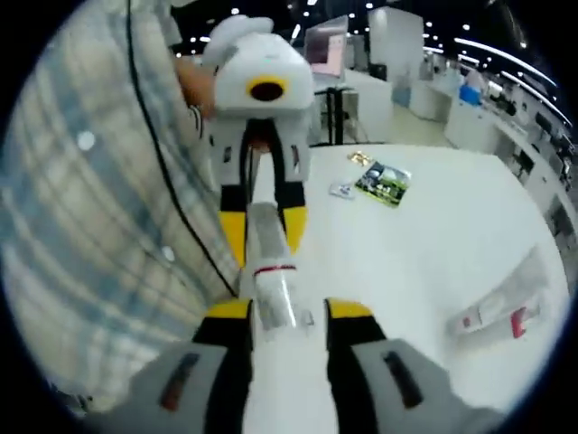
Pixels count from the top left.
Give the depth of pixel (370, 152) relative to the camera. Report lengths in mm. -> 509 millimetres
If I'm looking through this camera, how far away is pixel (302, 206) (mm)? -> 157 millimetres
Does pixel (368, 254) or pixel (387, 164) sit farther from the camera? -> pixel (387, 164)
How far is pixel (245, 350) from where the picture was taken (mm)? -> 60 millimetres
